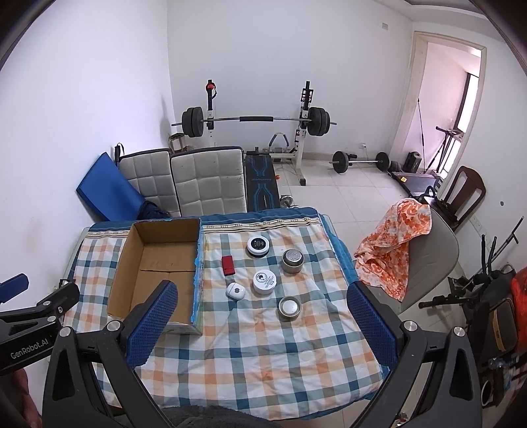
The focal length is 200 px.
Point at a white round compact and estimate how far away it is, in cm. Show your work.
Pixel: (264, 280)
Edge pixels: (252, 282), (276, 282)
Span in the image = 276 − 252 = 24 px
Real span ≈ 6.9 cm
Distance = focal length × real span ÷ span in the image = 200 × 6.9 ÷ 24 = 57.5 cm
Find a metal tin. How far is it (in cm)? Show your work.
Pixel: (291, 259)
Edge pixels: (290, 273), (295, 249)
Span in the image = √((295 − 290)² + (273 − 249)²) = 25 px
Real span ≈ 7.7 cm
Distance = focal length × real span ÷ span in the image = 200 × 7.7 ÷ 25 = 61.6 cm
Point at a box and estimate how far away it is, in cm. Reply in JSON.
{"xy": [160, 250], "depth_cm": 65.1}
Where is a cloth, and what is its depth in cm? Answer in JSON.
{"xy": [381, 263], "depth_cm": 95.5}
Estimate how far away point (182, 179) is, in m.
1.013
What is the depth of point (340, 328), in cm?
48.4
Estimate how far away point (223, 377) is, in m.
0.390
